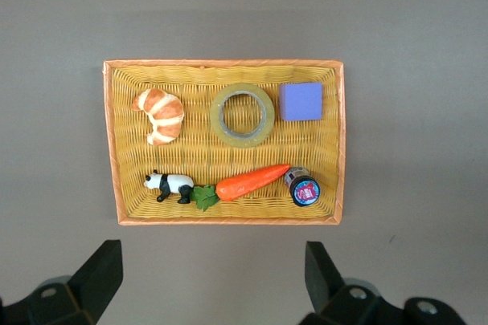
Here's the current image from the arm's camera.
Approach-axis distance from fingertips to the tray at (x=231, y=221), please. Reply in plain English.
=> Looking down the gripper's axis, the fingertips are behind the tray at (x=231, y=221) by 37.4 centimetres.
